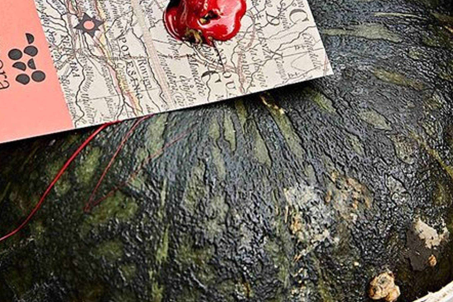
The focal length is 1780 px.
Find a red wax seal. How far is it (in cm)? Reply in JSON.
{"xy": [206, 13], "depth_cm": 54.2}
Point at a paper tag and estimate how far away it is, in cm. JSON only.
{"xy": [71, 44], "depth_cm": 55.2}
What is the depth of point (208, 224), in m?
0.530
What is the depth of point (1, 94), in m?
0.544
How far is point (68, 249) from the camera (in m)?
0.539
